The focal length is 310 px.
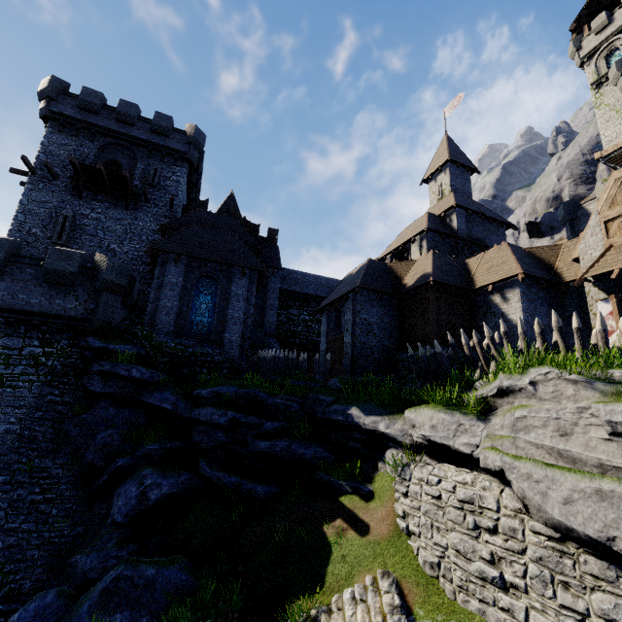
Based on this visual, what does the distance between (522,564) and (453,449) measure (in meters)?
2.53

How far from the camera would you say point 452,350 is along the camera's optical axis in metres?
12.0

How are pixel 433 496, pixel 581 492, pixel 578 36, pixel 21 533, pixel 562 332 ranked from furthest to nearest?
pixel 578 36, pixel 21 533, pixel 562 332, pixel 433 496, pixel 581 492

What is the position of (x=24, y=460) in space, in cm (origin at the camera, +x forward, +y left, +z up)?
(1414, 1301, -678)

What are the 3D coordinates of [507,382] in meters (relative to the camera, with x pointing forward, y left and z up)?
(7.76, -4.91, -1.78)

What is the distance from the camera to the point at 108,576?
918 centimetres

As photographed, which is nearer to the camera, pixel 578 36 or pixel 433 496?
pixel 433 496

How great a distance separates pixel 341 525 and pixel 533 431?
6.64 m

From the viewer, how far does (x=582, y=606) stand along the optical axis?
5480 mm

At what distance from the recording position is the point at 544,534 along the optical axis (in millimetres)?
6125

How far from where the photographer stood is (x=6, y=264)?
15.4 metres

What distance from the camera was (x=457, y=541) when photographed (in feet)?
24.4

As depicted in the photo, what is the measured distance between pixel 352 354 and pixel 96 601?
14.5 meters

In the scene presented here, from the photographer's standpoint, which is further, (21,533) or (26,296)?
(26,296)

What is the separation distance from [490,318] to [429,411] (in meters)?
10.7

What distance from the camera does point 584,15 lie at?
38.4m

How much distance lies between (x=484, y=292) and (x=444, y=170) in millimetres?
19553

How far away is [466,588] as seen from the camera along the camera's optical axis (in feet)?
23.1

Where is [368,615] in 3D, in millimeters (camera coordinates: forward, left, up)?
(7258, -1349, -7110)

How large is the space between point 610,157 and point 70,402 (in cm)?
5119

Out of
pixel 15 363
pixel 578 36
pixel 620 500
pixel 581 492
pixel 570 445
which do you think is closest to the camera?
pixel 620 500

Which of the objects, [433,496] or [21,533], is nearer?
[433,496]

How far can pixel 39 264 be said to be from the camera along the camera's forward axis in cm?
1585
